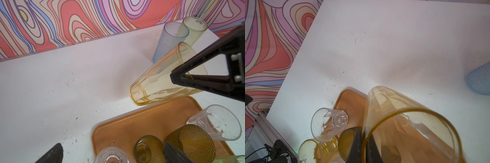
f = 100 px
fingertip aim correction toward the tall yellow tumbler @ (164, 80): Right 0.091 metres, then up 0.021 metres.
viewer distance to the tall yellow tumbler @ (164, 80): 0.181 metres.
